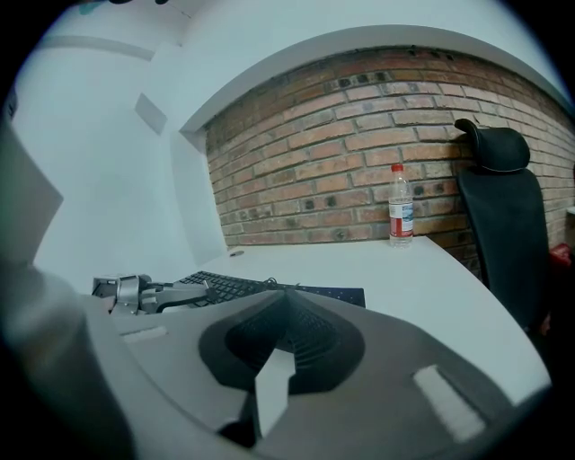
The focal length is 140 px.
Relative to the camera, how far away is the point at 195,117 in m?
0.487

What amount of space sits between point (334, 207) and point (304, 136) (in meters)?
0.293

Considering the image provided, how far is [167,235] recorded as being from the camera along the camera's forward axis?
51.6 centimetres

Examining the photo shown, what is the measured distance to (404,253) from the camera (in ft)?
1.002

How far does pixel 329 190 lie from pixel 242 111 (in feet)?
1.875

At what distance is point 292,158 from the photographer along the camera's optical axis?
49.2 cm

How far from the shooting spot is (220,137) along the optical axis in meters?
0.611

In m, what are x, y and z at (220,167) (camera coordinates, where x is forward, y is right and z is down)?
(0.651, -0.362, -0.313)

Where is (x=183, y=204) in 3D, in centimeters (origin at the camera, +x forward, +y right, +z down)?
(57.7, -52.2, -10.8)

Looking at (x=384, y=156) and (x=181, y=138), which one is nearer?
(x=384, y=156)

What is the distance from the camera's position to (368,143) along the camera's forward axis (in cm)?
37.4

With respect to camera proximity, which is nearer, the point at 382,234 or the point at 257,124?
the point at 382,234

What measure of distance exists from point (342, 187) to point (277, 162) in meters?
0.276

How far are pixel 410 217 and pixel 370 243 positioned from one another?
160mm

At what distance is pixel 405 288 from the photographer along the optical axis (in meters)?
0.200

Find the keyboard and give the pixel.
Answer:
(235, 287)

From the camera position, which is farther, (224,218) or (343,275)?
(224,218)

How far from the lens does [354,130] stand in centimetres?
38.1
